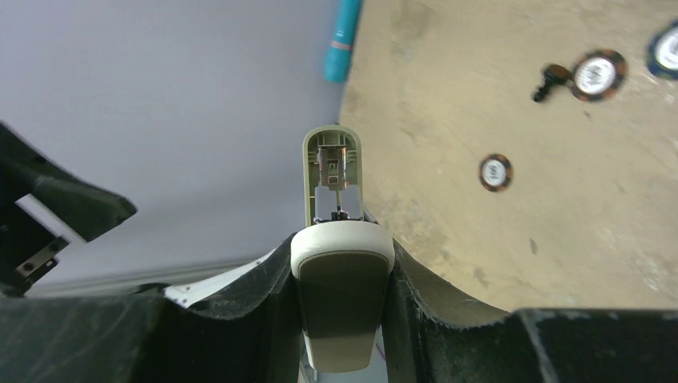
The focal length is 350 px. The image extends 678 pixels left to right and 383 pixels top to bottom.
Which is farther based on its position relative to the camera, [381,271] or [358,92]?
[358,92]

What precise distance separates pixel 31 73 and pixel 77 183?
41.7cm

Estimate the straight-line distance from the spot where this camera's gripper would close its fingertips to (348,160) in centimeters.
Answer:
4.8

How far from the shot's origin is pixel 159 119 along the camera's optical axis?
597 mm

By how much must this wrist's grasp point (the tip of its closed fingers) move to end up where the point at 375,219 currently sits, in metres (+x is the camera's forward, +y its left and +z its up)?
(0.430, -0.051, -0.012)

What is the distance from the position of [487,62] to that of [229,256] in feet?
2.254

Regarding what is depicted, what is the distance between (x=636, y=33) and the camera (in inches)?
9.72

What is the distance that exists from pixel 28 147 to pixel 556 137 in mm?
413

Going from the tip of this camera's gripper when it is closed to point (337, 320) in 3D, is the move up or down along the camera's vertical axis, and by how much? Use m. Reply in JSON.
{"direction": "down", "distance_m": 0.018}

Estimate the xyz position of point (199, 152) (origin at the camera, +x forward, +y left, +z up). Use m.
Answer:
(0.658, 0.278, 0.083)

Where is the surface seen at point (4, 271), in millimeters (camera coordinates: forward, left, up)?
(226, 225, -50)

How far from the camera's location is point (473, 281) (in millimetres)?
396

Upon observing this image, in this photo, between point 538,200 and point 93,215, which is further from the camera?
point 538,200

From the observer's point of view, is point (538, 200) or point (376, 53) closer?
point (538, 200)

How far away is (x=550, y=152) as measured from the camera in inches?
12.14

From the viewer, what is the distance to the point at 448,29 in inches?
16.09

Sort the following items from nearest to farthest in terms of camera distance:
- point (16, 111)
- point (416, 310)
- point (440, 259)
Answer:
point (416, 310)
point (440, 259)
point (16, 111)

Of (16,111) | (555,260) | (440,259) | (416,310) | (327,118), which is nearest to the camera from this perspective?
(416,310)

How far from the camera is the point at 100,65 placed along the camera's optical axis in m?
0.522

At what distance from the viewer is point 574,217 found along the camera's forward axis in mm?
293

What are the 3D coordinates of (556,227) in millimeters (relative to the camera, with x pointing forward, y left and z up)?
(308, -188, -27)

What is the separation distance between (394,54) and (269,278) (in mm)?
481

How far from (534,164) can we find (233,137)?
53.2cm

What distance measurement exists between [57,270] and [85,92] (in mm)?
365

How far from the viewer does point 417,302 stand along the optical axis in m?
0.074

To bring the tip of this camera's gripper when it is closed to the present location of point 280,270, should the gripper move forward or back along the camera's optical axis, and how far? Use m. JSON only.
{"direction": "back", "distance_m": 0.051}

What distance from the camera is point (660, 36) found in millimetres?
234
